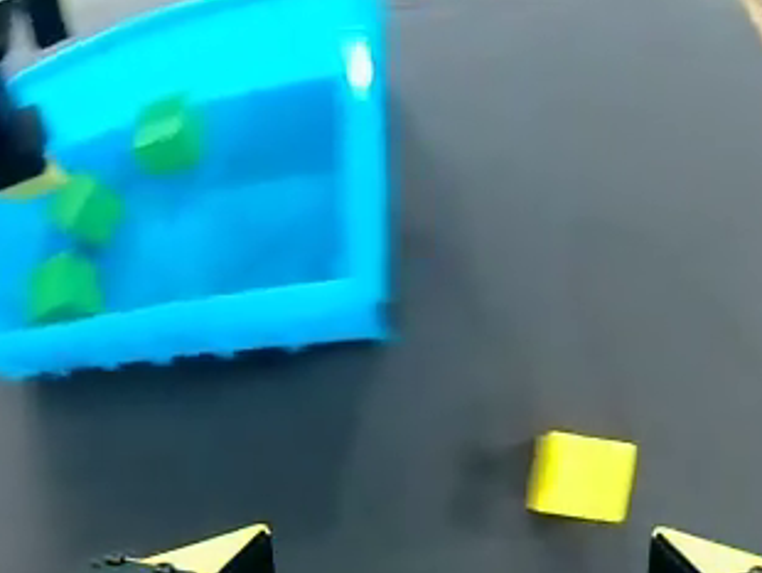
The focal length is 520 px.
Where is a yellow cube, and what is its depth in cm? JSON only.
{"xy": [586, 473], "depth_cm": 18.0}
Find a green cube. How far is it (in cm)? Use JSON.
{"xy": [67, 288], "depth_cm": 19.8}
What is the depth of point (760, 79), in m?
0.262
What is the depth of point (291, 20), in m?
0.205
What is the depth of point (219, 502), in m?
0.206
